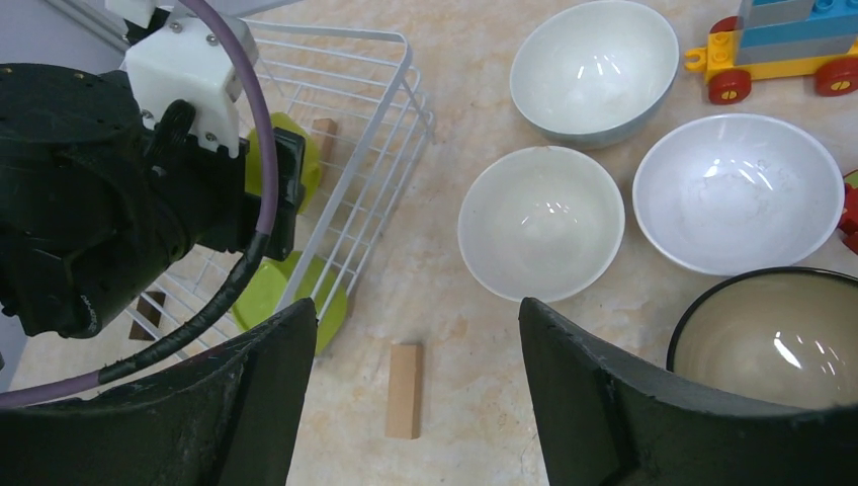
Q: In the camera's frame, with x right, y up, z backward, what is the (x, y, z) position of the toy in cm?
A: (24.4, 13.5, -29.2)
